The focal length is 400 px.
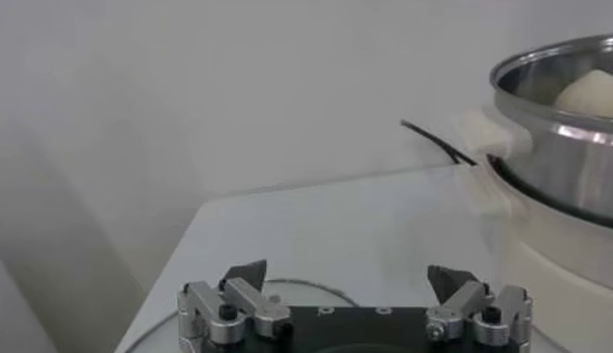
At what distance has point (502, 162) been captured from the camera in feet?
1.124

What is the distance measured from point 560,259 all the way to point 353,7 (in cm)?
43.9

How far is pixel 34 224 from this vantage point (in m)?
0.772

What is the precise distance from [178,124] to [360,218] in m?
0.339

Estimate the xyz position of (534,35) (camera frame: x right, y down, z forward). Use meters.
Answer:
(0.347, -0.214, 0.588)

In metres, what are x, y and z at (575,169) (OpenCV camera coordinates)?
(0.190, -0.005, 0.271)

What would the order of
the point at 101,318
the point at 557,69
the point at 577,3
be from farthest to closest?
the point at 101,318 → the point at 577,3 → the point at 557,69

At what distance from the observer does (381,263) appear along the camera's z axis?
0.491m

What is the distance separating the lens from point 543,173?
29.7 centimetres

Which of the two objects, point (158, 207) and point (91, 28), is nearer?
point (91, 28)

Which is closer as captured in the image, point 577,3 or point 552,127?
point 552,127

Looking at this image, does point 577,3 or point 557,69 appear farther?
point 577,3

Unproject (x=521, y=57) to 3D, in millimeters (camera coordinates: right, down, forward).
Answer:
(222, -122, 400)

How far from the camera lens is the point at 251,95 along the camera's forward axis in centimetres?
65.0

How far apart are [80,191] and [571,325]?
75.9 centimetres

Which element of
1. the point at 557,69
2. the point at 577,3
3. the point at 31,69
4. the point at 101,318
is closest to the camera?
the point at 557,69

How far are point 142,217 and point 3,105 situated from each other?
0.284 m

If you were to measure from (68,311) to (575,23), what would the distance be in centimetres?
108.0

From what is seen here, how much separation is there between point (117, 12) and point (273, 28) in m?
0.232

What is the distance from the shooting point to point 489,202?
1.110 feet

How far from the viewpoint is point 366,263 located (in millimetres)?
496

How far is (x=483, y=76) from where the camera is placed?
61.8 cm

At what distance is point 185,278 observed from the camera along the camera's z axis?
535 millimetres
